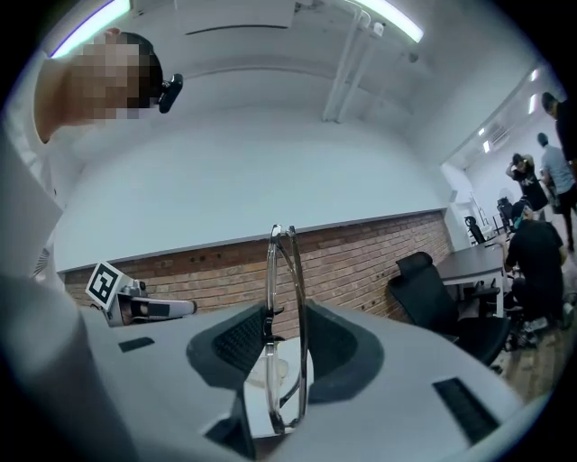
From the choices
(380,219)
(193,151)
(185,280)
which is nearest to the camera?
(185,280)

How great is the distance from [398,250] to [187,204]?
174.7 centimetres

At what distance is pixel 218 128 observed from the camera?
1054 millimetres

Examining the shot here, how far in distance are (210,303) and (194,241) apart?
40.1 cm

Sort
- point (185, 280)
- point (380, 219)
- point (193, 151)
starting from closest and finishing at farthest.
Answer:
point (185, 280) < point (193, 151) < point (380, 219)

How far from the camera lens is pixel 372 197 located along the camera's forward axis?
104.7 centimetres

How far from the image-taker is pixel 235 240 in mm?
789

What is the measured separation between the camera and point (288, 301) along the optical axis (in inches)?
31.94

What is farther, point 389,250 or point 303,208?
point 389,250

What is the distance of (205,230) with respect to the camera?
748mm

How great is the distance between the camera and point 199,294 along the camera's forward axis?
2.424 feet

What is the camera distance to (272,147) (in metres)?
1.057

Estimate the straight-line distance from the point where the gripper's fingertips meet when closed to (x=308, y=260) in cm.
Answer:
83.9

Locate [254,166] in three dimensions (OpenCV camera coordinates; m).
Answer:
(-0.255, -0.504, 0.958)

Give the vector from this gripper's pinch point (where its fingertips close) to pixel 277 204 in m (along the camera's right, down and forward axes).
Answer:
(-0.066, -0.241, 0.774)

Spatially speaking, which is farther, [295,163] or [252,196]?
[295,163]

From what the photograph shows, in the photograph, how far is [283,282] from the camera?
0.848 meters

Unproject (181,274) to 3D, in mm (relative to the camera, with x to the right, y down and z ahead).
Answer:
(-714, 280, 756)

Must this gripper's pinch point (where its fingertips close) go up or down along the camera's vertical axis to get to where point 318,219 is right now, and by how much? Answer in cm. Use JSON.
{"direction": "up", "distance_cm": 14.1}

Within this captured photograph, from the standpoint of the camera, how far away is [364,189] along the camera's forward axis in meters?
1.063

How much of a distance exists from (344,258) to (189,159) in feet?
4.796

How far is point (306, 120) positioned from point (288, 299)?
5.891 feet

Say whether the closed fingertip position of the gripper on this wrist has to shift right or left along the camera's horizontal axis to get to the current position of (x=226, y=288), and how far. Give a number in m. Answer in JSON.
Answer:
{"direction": "left", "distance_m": 0.381}

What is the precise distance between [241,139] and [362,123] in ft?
5.888

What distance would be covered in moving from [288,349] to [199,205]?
1.026 meters

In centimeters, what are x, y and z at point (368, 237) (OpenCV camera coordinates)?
(67.3, 4.1, 105.1)

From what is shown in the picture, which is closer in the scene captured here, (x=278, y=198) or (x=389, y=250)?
(x=278, y=198)
